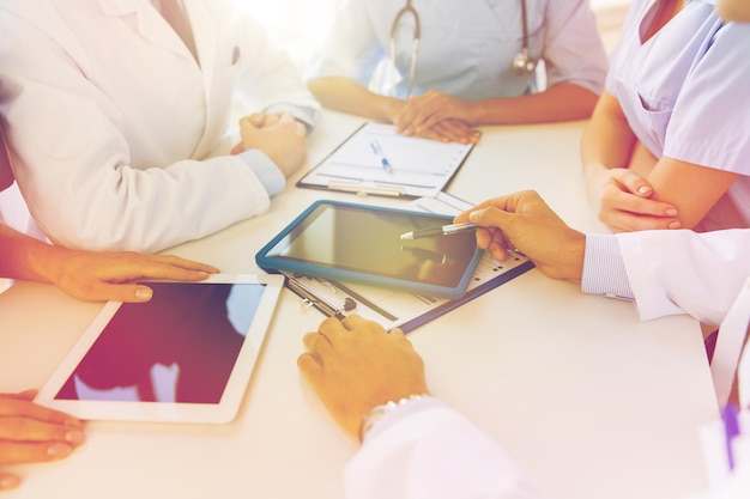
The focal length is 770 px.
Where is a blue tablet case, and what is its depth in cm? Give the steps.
Location: (385, 250)
Edge pixels: (265, 245), (478, 260)
Size in pixels = √((478 − 265)² + (260 − 245)²) = 214 px
Physical size ≈ 22.7 cm
Distance from the camera = focal length × physical size ÷ size in pixels = 770 × 22.7 ÷ 214 = 81.7 cm
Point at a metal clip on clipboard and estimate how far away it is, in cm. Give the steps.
Location: (367, 189)
Edge pixels: (328, 186), (403, 193)
Size in pixels = √((403 − 328)² + (193 − 186)²) = 75 px
Physical size ≈ 9.5 cm
Distance from the camera = focal length × physical size ÷ size in pixels = 770 × 9.5 ÷ 75 = 97.5 cm
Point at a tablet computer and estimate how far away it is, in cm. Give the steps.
Location: (168, 353)
Edge pixels: (41, 403), (273, 310)
Size in pixels = √((273 − 41)² + (403 − 310)²) = 250 px
Physical size ≈ 23.5 cm
Distance from the camera = focal length × physical size ÷ size in pixels = 770 × 23.5 ÷ 250 = 72.4 cm
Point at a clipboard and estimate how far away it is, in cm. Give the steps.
Location: (404, 300)
Edge pixels: (303, 305), (526, 257)
Size in pixels = √((526 − 303)² + (305 − 257)²) = 228 px
Physical size ≈ 23.3 cm
Distance from the camera = focal length × physical size ÷ size in pixels = 770 × 23.3 ÷ 228 = 78.7 cm
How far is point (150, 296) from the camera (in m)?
0.794
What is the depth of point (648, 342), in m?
0.726
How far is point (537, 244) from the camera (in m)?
0.807
